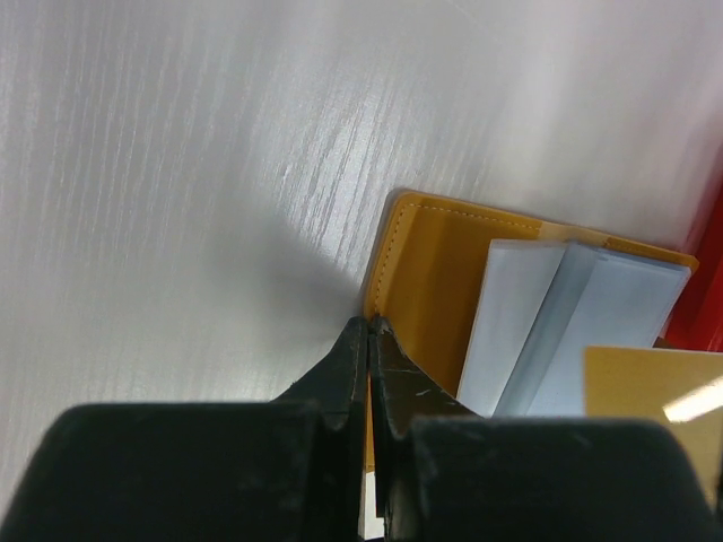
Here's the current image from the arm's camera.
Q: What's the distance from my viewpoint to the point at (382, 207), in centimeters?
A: About 13.5 cm
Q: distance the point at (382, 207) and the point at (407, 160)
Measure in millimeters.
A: About 16 mm
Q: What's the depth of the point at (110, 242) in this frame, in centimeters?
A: About 10.9 cm
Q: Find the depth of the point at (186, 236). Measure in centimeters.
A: About 11.6 cm
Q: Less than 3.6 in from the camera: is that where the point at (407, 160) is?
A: No
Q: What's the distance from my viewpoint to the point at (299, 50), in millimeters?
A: About 108 mm
